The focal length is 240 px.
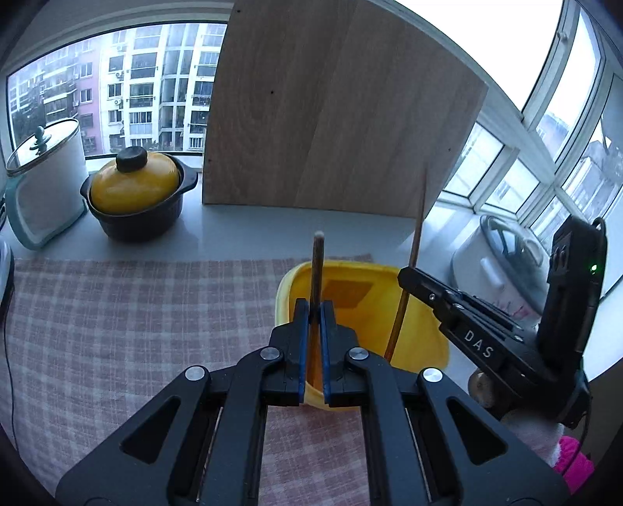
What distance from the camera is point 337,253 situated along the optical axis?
15.23 inches

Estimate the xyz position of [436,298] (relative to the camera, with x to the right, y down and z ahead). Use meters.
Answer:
(0.084, 0.035, 0.146)

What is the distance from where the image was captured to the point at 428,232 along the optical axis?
0.55m

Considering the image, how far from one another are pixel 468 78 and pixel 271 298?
554 millimetres

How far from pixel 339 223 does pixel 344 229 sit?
0.02 metres

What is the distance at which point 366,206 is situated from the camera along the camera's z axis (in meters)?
0.49

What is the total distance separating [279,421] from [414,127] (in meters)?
0.50

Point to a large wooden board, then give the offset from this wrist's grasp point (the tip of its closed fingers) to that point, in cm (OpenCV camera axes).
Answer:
[331,109], offset (3.0, -24.7, 19.2)

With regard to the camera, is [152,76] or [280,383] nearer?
[280,383]

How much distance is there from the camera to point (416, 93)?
33.2 centimetres

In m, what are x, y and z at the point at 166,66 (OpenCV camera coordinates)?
(-0.254, -0.317, 0.267)

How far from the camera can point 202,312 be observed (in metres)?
0.25

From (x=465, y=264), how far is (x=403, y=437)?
457 mm

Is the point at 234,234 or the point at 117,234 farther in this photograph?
the point at 234,234

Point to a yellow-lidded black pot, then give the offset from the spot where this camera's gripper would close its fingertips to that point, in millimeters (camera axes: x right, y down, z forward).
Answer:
(136, 194), offset (-215, -100, 100)

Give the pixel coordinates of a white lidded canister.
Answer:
[46,182]

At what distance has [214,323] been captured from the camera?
0.25 metres

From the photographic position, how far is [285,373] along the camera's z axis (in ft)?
0.23

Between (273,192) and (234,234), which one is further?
(273,192)

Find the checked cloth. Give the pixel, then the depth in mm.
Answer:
(116, 318), 202 mm

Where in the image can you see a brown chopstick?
[317, 265]

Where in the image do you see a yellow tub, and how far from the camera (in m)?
[421, 331], 0.197 m

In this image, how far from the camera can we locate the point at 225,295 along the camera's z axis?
10.90 inches
